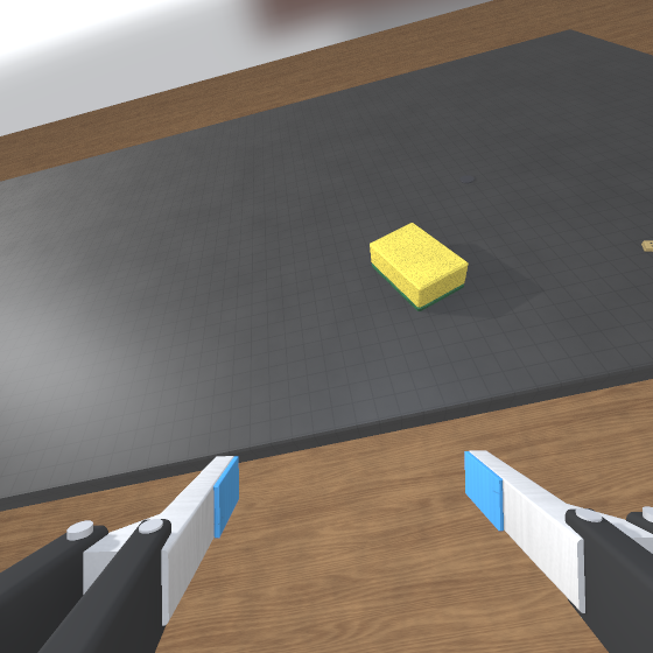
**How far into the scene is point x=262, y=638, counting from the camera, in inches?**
Approximately 28.3 inches.

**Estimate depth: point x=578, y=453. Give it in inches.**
Approximately 32.5 inches.

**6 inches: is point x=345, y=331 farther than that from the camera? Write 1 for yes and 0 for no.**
1

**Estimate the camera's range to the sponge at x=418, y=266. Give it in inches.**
Approximately 13.6 inches.

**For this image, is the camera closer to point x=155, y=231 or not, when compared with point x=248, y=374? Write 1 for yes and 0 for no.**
0

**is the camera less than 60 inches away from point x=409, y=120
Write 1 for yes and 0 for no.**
1

